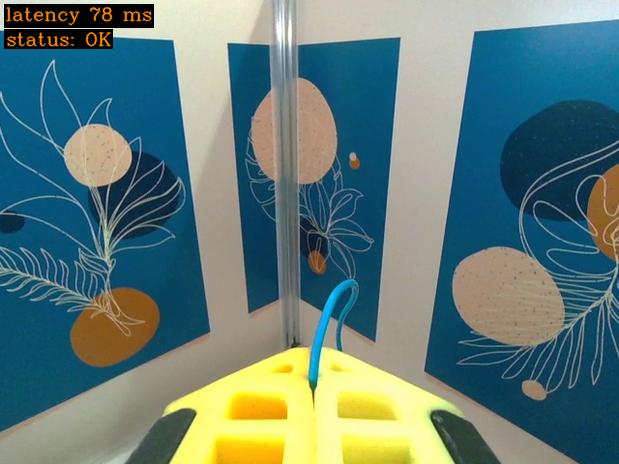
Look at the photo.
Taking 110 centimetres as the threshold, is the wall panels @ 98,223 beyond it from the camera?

No.

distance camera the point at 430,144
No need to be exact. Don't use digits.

Sixty-three centimetres.

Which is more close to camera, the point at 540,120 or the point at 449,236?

The point at 540,120.

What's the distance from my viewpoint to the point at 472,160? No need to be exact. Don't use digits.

Fifty-nine centimetres.

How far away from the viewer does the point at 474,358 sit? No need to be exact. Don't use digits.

Sixty-seven centimetres.

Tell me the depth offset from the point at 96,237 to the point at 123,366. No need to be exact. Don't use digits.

Ten centimetres.

